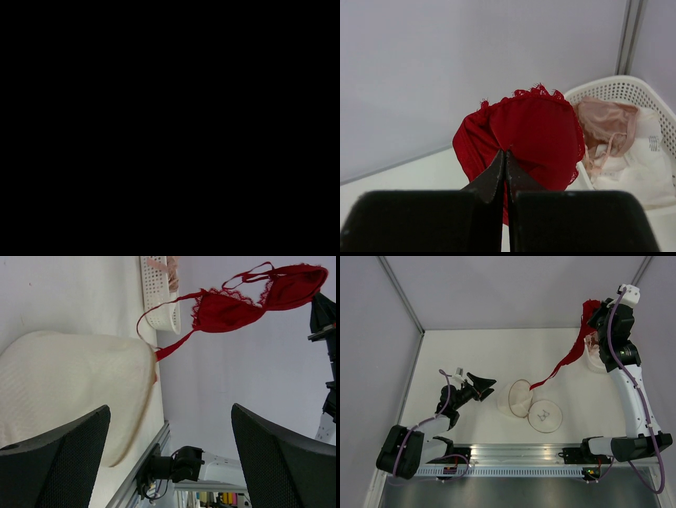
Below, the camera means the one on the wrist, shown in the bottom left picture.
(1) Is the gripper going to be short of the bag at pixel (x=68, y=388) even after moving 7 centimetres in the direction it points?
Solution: No
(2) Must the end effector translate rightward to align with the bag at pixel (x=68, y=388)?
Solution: No
